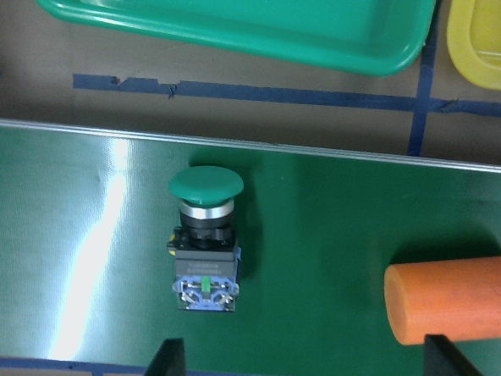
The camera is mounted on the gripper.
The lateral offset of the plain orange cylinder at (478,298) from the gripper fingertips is 10.0 cm to the right.
